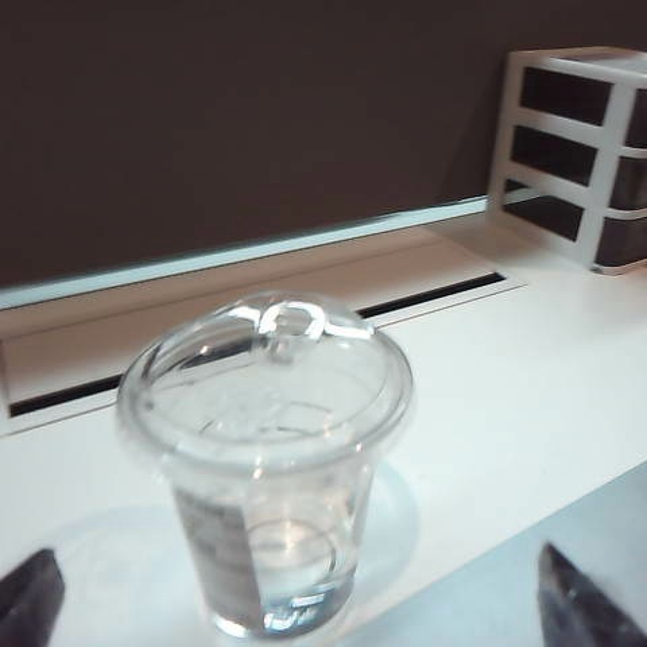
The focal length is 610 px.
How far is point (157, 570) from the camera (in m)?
0.261
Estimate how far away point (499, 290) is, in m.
0.497
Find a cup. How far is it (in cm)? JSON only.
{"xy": [268, 458], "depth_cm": 17.4}
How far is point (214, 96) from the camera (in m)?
0.442
